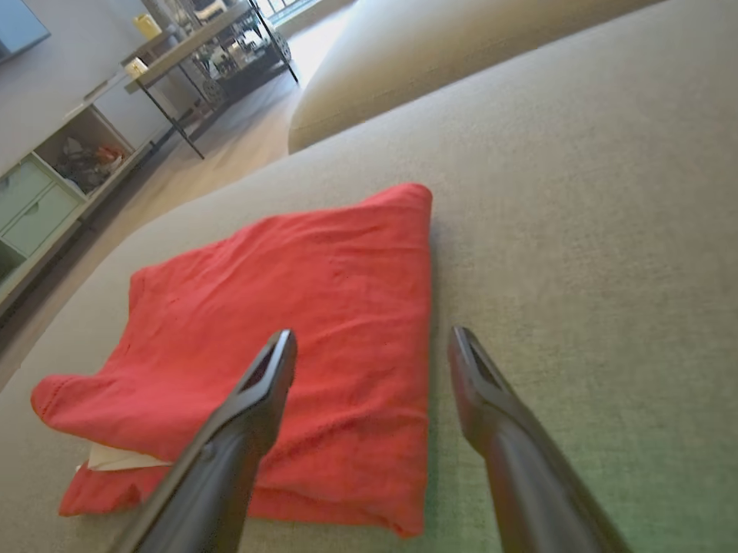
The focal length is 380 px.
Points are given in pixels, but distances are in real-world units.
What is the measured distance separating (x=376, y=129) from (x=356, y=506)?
30.2 centimetres

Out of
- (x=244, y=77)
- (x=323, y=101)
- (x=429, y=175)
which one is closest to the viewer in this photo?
(x=429, y=175)

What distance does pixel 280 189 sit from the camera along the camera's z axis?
34.3 centimetres

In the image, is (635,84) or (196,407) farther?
(635,84)

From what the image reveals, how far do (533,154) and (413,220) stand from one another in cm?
8.3

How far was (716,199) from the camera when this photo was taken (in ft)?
0.460

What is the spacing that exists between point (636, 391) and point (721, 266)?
2.09 inches

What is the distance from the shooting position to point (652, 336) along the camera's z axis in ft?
0.399

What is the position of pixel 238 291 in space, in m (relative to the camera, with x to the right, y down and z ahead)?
(-0.063, 0.007, 0.183)

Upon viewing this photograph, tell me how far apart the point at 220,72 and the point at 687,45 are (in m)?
3.162

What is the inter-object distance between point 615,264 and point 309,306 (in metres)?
0.119

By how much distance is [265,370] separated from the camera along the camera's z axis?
0.092m

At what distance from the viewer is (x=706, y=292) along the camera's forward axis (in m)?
0.122

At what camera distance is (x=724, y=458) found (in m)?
0.095

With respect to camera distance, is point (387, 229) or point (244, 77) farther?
point (244, 77)

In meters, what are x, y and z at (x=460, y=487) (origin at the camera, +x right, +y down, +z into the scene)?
(0.030, 0.070, 0.121)

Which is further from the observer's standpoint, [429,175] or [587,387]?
[429,175]

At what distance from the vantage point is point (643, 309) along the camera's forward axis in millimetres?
128

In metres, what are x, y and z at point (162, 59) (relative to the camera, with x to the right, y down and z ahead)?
(-0.986, -1.037, 1.856)

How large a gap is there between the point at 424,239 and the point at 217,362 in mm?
108

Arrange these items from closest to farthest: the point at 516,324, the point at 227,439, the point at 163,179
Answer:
1. the point at 227,439
2. the point at 516,324
3. the point at 163,179

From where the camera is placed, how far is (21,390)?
344 mm

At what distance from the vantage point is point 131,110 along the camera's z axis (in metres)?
2.388
